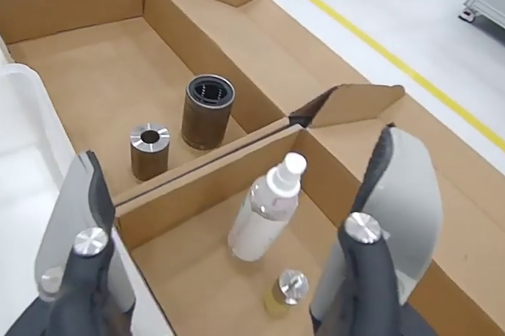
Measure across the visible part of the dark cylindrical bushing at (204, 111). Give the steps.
Physical span ≈ 4.8 cm
Endpoints: (184, 108), (229, 116)
Span in pixels = √((229 − 184)² + (116 − 108)²) = 46 px
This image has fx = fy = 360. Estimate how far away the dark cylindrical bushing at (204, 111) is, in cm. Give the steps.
Depth = focal length × physical span / span in pixels = 360 × 4.8 / 46 = 37.6 cm
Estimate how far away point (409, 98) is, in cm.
53.8
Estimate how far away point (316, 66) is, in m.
0.590
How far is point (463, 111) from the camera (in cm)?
178.8
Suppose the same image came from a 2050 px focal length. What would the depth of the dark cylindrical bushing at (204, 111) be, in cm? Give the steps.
Depth = focal length × physical span / span in pixels = 2050 × 4.8 / 46 = 213.9 cm
